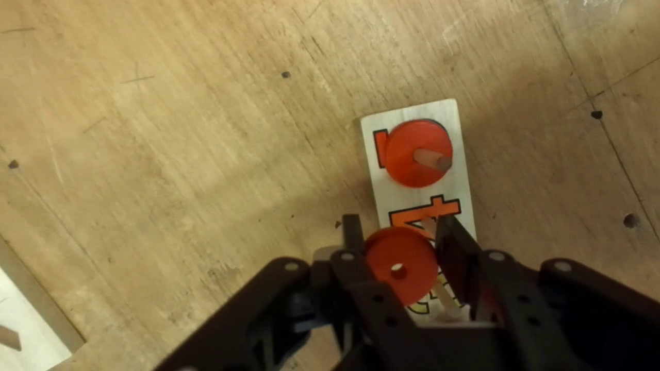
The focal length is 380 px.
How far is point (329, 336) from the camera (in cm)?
24.4
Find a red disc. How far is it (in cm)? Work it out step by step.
Location: (402, 262)
Edge pixels: (375, 233), (431, 288)
Span in the image = √((431 - 375)² + (288 - 233)²) = 78 px
Physical span ≈ 3.3 cm
Distance = focal length · physical span / span in the image = 380 · 3.3 / 78 = 16.1 cm
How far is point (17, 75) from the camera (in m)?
0.213
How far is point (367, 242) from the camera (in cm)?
16.3
